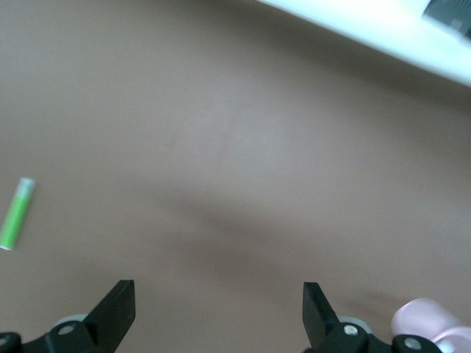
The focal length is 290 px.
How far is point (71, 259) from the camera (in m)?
0.514
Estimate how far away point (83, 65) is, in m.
0.490
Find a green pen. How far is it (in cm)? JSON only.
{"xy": [20, 202], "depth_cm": 51.0}
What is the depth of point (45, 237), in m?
0.513
